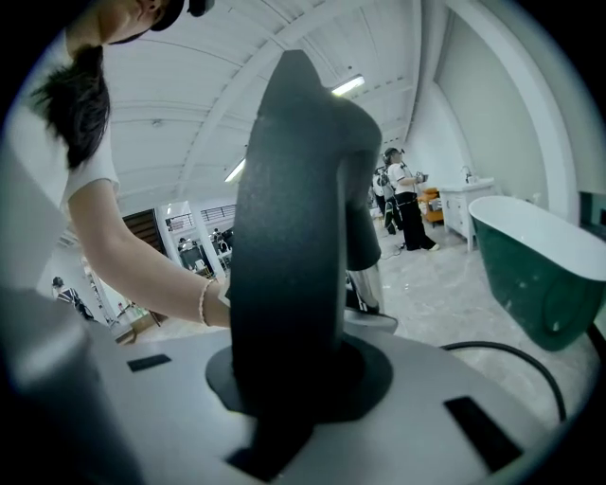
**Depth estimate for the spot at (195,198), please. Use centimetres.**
Maybe 338.9 centimetres.

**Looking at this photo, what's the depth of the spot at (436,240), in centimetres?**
Close to 179.3 centimetres.

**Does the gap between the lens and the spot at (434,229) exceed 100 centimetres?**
yes

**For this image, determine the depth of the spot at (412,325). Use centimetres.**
Depth: 80.2 centimetres.

